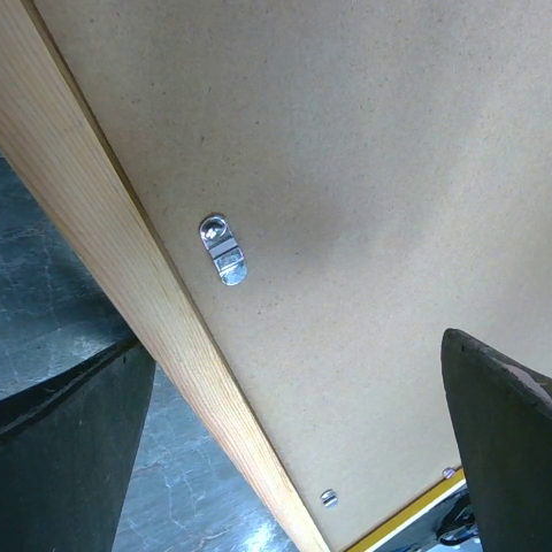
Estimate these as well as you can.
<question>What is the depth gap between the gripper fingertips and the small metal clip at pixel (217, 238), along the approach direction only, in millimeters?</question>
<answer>About 12 mm.</answer>
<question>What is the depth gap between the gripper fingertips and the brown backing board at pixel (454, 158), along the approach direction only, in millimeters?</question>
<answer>About 51 mm.</answer>
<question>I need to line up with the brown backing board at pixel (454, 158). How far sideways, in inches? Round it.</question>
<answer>That's 2 in right.</answer>
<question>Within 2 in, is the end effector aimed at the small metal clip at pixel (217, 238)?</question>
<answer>yes</answer>
